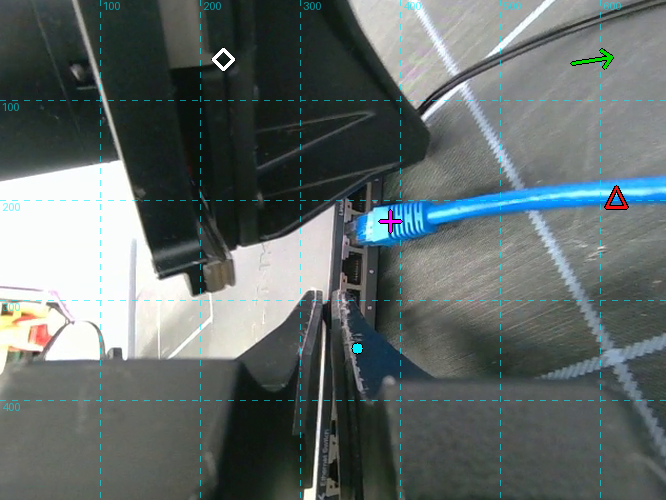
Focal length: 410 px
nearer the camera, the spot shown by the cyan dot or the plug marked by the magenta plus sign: spot shown by the cyan dot
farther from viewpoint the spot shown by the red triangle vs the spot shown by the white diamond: spot shown by the red triangle
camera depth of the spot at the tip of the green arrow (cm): 11.2
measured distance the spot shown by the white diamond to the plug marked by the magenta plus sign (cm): 8.4
